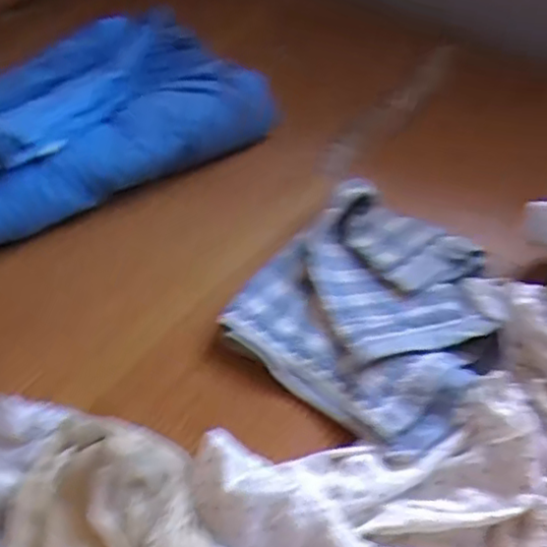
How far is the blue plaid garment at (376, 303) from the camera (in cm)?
67.5
